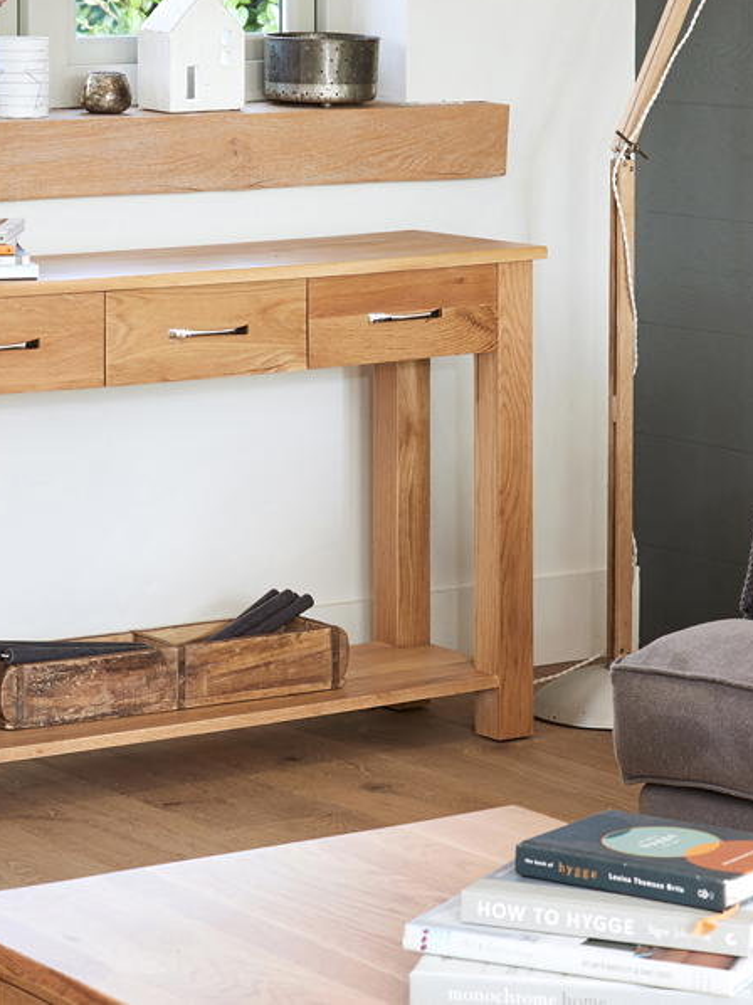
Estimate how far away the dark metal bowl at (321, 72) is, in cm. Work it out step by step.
Opposite edges: (264, 68), (378, 68)
Physical size ≈ 21.9 cm
Size in the image = 378 - 264 = 114 px
Focal length ≈ 2040 px
Distance = focal length × physical size / size in the image = 2040 × 21.9 / 114 = 391.9 cm
